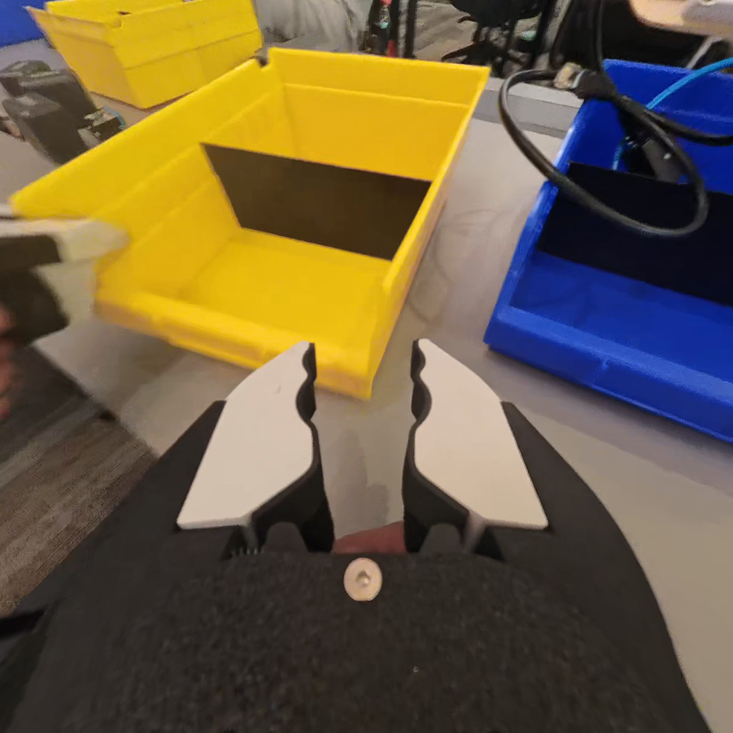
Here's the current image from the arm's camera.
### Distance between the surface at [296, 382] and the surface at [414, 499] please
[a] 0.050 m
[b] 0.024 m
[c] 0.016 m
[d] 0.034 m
[a] 0.050 m

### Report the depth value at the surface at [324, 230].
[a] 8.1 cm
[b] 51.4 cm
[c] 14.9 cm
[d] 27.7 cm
[d] 27.7 cm

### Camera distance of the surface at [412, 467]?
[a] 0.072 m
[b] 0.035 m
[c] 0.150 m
[a] 0.072 m

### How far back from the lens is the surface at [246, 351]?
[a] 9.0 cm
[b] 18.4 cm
[b] 18.4 cm

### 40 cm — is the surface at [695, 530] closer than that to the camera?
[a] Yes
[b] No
[a] Yes

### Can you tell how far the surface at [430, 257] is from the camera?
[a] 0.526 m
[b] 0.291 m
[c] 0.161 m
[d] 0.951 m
[b] 0.291 m

